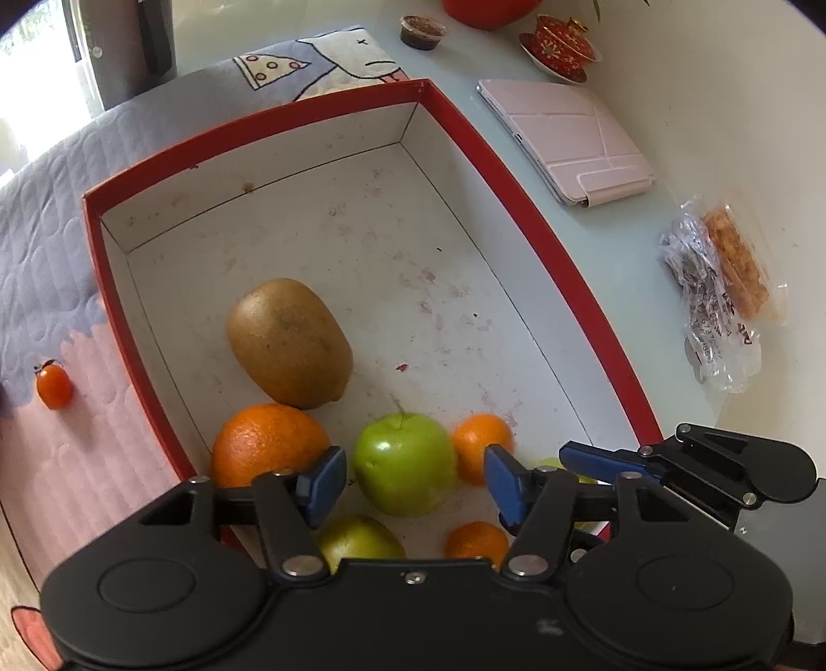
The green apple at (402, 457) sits 0.158m from the camera.
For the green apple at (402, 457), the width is 0.045m.
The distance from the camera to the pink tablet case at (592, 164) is 0.366m.
